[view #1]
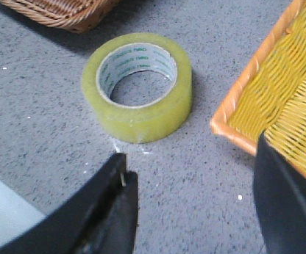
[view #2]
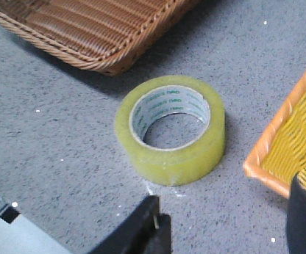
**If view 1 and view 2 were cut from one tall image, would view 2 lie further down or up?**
up

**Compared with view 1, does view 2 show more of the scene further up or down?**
up

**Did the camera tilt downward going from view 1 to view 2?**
no

